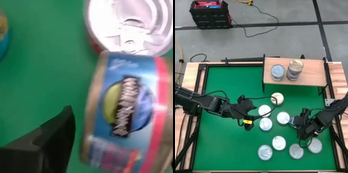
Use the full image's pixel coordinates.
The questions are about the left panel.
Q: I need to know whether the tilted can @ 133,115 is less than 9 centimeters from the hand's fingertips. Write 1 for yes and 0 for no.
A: 1
